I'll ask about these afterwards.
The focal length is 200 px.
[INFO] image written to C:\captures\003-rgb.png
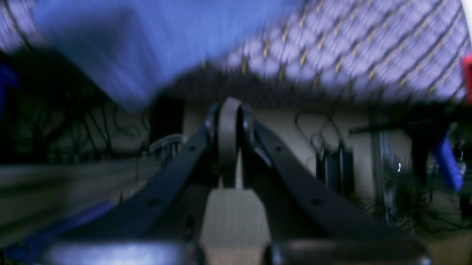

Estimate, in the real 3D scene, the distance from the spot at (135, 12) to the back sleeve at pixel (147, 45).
around 2.7 cm
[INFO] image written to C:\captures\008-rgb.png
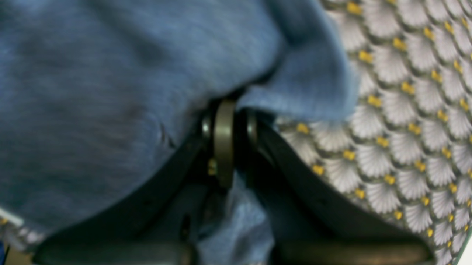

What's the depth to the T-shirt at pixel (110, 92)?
around 9.6 cm
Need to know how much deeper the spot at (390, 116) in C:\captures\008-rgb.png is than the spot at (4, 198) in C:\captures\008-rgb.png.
around 3.5 cm
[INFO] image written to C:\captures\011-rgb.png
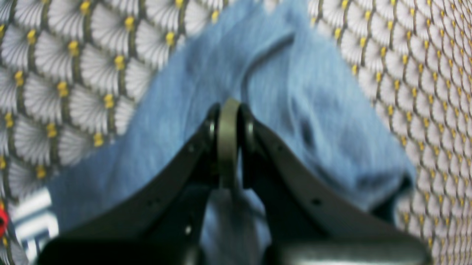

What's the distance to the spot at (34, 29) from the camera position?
around 12.6 cm
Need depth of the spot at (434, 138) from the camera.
around 22.4 cm
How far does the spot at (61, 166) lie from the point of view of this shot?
around 13.6 cm
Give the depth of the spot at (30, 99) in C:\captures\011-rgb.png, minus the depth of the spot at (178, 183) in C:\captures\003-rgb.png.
6.4 cm
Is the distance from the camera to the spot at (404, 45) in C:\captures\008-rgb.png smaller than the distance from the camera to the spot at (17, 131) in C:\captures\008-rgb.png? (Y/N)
N
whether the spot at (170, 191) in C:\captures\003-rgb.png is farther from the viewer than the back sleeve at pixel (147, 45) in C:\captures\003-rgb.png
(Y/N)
N
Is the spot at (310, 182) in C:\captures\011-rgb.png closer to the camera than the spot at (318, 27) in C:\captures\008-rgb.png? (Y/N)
Y
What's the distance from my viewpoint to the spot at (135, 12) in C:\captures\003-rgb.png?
around 17.8 cm
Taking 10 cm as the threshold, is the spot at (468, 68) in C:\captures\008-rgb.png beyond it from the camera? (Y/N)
Y
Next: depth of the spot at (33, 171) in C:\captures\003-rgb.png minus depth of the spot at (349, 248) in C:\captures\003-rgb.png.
around 15.8 cm
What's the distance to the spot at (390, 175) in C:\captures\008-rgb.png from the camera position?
around 13.7 cm
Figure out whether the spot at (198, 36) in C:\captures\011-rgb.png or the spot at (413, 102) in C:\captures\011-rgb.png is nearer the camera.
the spot at (198, 36) in C:\captures\011-rgb.png
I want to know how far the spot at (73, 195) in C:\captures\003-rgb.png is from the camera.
around 24.6 cm
